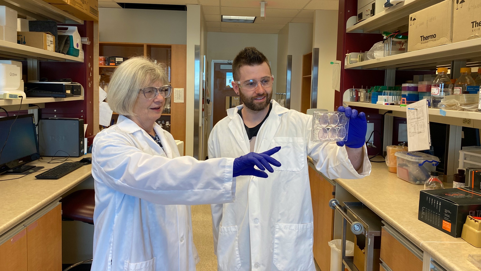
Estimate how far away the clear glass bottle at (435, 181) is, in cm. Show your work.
Endpoints: (424, 185), (443, 185)
Actual span ≈ 10.9 cm
Apparent span = 443 - 424 = 19 px
Focal length ≈ 350 px
Distance = focal length × actual span / apparent span = 350 × 10.9 / 19 = 200.8 cm
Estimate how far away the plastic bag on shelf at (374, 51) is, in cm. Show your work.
Endpoints: (365, 54), (383, 54)
Actual span ≈ 13.0 cm
Apparent span = 383 - 365 = 18 px
Distance = focal length × actual span / apparent span = 350 × 13.0 / 18 = 252.8 cm
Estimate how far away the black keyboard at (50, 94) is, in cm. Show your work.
Endpoints: (26, 93), (74, 95)
Actual span ≈ 37.9 cm
Apparent span = √((74 - 26)² + (95 - 93)²) = 48 px
Distance = focal length × actual span / apparent span = 350 × 37.9 / 48 = 276.4 cm
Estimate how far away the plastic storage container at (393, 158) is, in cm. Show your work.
Endpoints: (395, 145), (395, 173)
Actual span ≈ 20.2 cm
Apparent span = 173 - 145 = 28 px
Distance = focal length × actual span / apparent span = 350 × 20.2 / 28 = 252.5 cm
